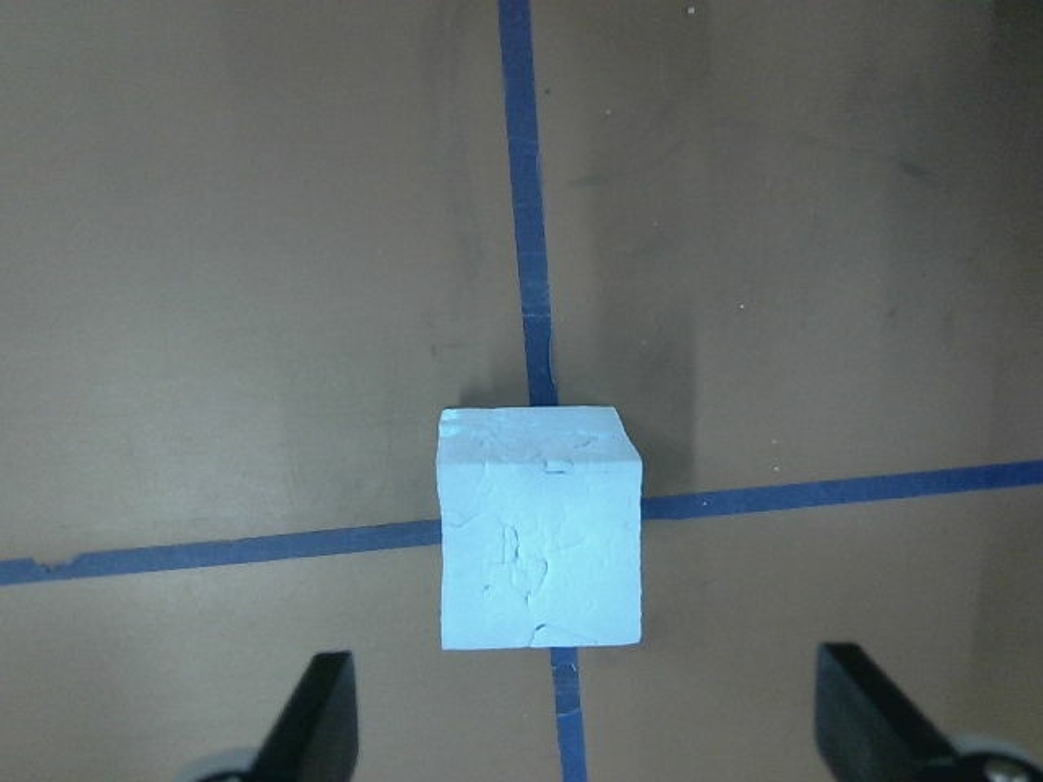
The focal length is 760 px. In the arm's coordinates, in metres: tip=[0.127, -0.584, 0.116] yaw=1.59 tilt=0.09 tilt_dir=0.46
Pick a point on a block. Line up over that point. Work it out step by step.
Block: pixel (538, 481)
Where the gripper would land: (557, 547)
Error right in the image ≈ -0.006 m
Error up in the image ≈ 0.021 m
Image right, in the arm's axes = (cos(yaw), sin(yaw)) = (cos(1.59), sin(1.59)) = (-0.019, 1.000)
Image up, in the arm's axes = (-sin(yaw), cos(yaw)) = (-1.000, -0.019)
Move = error right × image right + error up × image up = -0.006 × (-0.019, 1.000) + 0.021 × (-1.000, -0.019) = (-0.021, -0.006) m
New position = tip + move = (0.127, -0.584) + (-0.021, -0.006) = (0.106, -0.590) m
Distance to move = √((-0.021)² + (-0.006)²) = 0.022 m
Lined up to begin with (within 0.02 m)? 0.022 ≥ 0.02, so no
